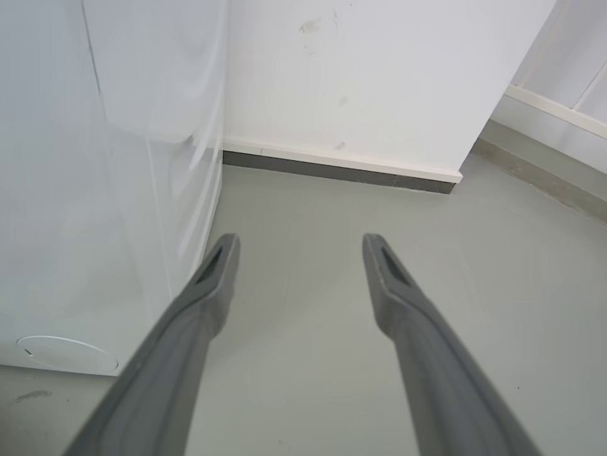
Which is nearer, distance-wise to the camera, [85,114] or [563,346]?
[85,114]

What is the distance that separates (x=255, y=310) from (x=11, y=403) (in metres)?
0.365

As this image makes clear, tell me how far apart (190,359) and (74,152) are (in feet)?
0.573

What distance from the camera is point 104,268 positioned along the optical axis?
25.7cm

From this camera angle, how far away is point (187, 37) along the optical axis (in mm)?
334

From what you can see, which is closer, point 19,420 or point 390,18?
point 19,420

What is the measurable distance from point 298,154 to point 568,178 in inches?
37.62

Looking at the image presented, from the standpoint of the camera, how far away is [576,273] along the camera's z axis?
807mm

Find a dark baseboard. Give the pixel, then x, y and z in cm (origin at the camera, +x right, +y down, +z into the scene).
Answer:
[335,171], at (9.3, -16.5, 91.0)

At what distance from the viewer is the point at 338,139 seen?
2.803ft

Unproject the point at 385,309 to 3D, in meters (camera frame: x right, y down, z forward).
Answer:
(0.023, 0.023, 0.089)

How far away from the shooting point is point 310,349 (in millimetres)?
535

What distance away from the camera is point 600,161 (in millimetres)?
1163

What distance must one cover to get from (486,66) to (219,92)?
627 mm

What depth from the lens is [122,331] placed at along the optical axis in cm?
33.3

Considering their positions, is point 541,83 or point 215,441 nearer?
point 215,441

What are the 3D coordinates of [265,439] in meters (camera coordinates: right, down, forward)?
(-0.052, 0.292, 0.427)

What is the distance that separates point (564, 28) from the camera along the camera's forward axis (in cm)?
107.0
